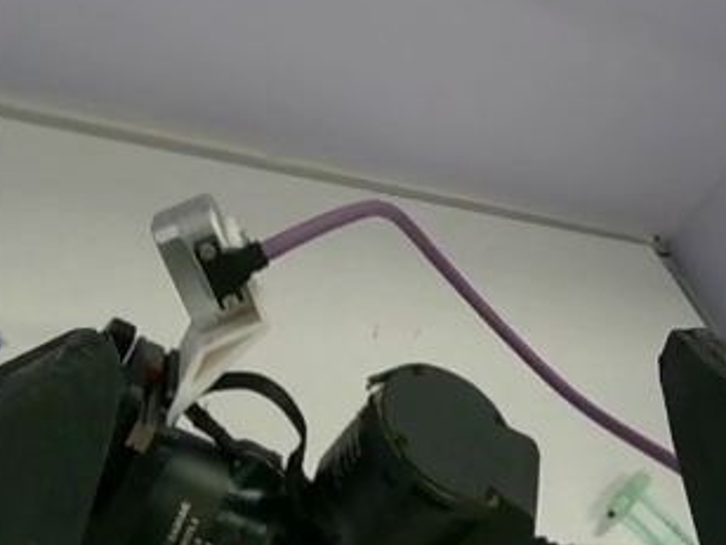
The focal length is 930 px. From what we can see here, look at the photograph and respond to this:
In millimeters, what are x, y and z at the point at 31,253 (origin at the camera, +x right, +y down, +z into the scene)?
(-223, -13, 638)

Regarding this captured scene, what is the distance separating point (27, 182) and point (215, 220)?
41.6 cm

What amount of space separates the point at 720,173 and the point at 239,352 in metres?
0.901

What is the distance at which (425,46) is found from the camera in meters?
0.837

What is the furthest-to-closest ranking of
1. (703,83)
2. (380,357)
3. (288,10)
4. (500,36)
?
1. (703,83)
2. (500,36)
3. (288,10)
4. (380,357)

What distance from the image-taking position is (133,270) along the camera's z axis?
668 mm

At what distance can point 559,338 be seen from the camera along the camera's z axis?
851 millimetres

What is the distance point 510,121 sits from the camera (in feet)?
3.056

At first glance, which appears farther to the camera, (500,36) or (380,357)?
(500,36)

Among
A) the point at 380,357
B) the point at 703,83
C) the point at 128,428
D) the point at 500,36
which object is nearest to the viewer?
the point at 128,428

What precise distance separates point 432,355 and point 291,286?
127 millimetres

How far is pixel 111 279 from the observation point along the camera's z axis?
65.4 cm

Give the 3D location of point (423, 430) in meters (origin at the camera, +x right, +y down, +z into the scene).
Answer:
(0.020, 0.052, 0.306)

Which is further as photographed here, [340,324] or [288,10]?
[288,10]

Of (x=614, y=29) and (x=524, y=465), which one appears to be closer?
(x=524, y=465)

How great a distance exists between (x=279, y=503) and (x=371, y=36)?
22.28 inches

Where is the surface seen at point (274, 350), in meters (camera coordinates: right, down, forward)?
(-0.063, 0.056, 0.673)

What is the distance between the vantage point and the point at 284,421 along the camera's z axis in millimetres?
629

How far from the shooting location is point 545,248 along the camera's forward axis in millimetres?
960

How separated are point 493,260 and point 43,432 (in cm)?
79.2

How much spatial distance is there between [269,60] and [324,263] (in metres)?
0.187

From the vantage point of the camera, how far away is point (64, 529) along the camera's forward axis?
0.441 feet

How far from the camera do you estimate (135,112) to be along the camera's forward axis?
81.0 centimetres
